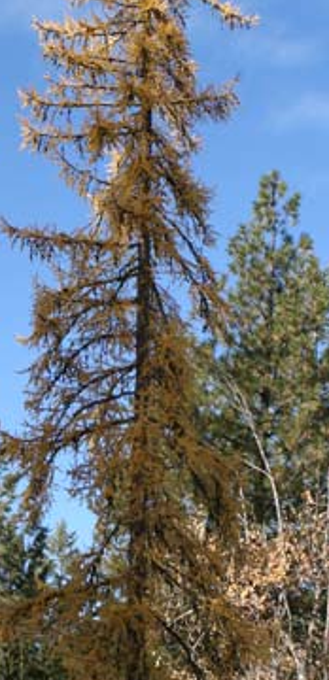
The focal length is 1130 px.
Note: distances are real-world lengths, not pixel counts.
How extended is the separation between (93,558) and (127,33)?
638 centimetres

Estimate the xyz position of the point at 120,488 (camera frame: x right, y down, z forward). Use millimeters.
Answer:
(-491, 1643, 12388)

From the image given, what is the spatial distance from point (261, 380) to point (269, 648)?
14.2 m

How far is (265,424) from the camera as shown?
26014 mm

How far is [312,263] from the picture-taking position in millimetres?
28489

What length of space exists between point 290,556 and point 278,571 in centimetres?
68

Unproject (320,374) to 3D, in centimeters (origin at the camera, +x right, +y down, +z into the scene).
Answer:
(370, 84, 2692)

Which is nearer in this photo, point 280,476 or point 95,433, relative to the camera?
point 95,433

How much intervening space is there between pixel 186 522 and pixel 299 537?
8912 millimetres

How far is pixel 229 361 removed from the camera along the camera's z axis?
27363 millimetres

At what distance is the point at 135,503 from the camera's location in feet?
39.9

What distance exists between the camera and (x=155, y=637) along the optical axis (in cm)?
1166

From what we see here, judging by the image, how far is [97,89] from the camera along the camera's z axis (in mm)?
13804

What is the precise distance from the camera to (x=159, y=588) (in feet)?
41.0

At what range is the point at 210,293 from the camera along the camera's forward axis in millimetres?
13554

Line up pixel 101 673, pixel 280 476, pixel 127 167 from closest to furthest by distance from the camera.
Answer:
pixel 101 673
pixel 127 167
pixel 280 476

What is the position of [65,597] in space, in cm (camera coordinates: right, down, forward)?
(-108, 280, 1202)

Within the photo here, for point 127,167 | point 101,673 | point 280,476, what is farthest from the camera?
point 280,476

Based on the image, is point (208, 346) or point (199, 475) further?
point (208, 346)

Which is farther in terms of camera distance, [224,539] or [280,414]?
[280,414]

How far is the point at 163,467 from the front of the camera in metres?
12.2

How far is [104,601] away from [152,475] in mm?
1464

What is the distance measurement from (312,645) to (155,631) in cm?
823
